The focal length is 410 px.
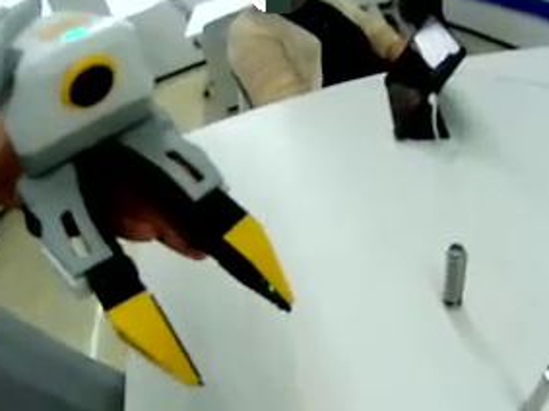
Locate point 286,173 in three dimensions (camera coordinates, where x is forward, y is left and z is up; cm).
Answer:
(50.1, -1.4, 4.0)

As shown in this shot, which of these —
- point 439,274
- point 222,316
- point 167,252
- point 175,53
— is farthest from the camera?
point 175,53

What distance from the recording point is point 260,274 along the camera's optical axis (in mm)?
184

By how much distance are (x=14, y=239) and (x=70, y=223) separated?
2.936 meters

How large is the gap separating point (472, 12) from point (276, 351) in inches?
146.76

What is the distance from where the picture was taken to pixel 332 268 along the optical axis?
13.82 inches

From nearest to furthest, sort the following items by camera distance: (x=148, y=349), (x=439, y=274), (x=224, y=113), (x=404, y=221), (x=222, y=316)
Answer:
(x=148, y=349), (x=439, y=274), (x=222, y=316), (x=404, y=221), (x=224, y=113)

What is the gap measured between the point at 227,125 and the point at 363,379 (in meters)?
0.519

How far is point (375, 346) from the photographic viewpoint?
10.88 inches

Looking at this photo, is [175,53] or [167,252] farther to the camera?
[175,53]

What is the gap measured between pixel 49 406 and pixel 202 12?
112.60 inches

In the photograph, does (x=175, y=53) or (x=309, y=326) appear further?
(x=175, y=53)

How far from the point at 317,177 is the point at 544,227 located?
0.845 feet

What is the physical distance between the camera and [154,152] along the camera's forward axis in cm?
20.0

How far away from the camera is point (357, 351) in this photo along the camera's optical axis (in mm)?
276

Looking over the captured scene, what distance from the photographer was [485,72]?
0.629 meters

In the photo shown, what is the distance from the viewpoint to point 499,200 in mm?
364

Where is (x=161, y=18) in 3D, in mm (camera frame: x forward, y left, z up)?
(3902, 1182, 2024)

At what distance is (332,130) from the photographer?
0.565m

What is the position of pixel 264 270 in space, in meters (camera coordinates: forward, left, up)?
(0.185, 0.005, -0.030)

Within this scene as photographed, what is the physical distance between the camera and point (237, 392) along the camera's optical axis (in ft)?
0.900

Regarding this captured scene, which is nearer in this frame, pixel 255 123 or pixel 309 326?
pixel 309 326

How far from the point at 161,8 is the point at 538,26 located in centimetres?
346.3
